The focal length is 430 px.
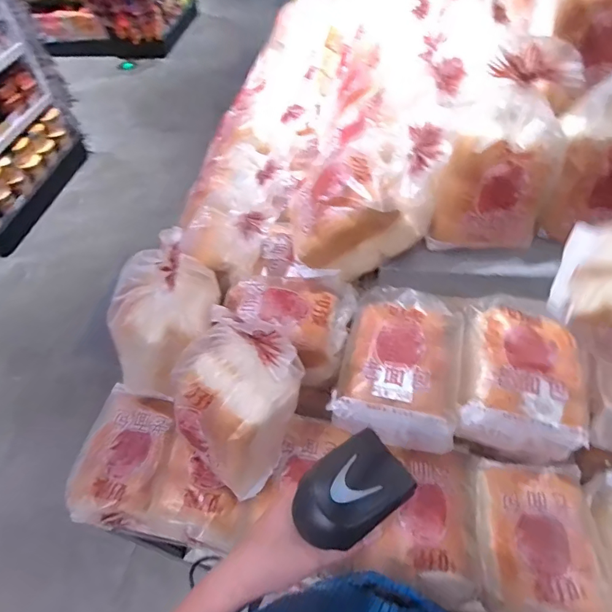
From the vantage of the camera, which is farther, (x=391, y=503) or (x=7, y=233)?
(x=7, y=233)

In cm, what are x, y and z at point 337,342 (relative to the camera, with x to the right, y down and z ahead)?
(4.3, 5.1, 59.7)

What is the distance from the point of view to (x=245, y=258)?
651 mm

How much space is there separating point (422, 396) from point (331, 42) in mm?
774

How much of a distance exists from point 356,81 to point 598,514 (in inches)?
28.83

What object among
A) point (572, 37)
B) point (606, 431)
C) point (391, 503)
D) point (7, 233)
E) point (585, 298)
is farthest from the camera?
point (7, 233)

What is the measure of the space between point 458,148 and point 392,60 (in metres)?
0.250

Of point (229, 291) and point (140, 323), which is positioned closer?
point (140, 323)

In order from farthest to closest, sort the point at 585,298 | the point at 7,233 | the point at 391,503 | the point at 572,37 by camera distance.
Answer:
the point at 7,233 > the point at 572,37 > the point at 585,298 > the point at 391,503

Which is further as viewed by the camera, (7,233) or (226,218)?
(7,233)

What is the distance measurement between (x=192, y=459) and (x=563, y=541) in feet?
1.597

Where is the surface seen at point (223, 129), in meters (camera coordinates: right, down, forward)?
(-0.158, -0.340, 0.837)

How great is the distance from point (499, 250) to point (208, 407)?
1.518 ft

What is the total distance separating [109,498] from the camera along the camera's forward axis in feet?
1.926

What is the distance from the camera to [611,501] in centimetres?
56.1

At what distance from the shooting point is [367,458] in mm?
368

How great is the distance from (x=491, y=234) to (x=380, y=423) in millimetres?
303

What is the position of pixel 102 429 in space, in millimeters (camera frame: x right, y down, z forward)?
(-309, 188, 659)

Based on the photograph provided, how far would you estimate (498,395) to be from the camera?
532mm

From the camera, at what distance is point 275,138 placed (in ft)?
2.810

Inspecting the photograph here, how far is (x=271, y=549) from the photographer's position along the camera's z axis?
35.7 centimetres

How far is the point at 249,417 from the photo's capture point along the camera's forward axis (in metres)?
0.482

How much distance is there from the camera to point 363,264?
62.6 centimetres
